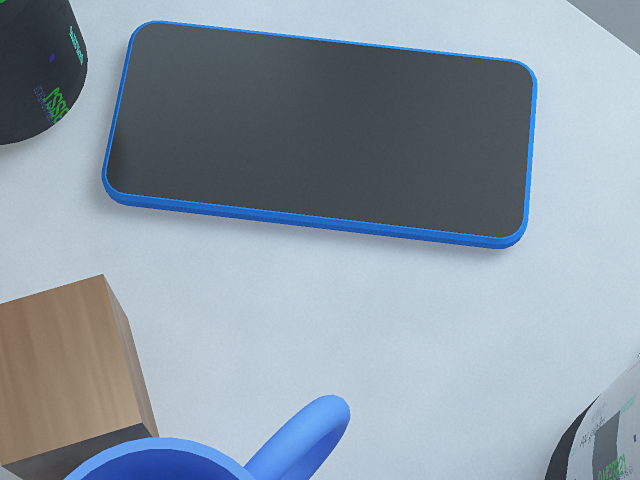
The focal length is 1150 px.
What distance is there between the point at (334,409) and the phone at (324,134)? In cm, please.
12.6 centimeters
What is the distance between the camera and the phone at (324,134)? In cm, please.
41.4 centimeters
What's the z-distance of the point at (334,409) from the camera? In cm, please.
32.1 centimeters
The block at (68,380): more than 80 centimeters from the lens or not? Answer yes or no.
no
Quick check: how far is the point at (206,92) from the block at (68,380)? In cm, please.
12.7 centimeters
So how far away from us is the point at (571,470) in this picture? In cm, please.
33.4 centimeters
Tell me the distance from the viewpoint to the point at (206,92). In cm, please.
42.0 centimeters
Depth reading at the point at (208,417)? In cm, please.
38.7 centimeters
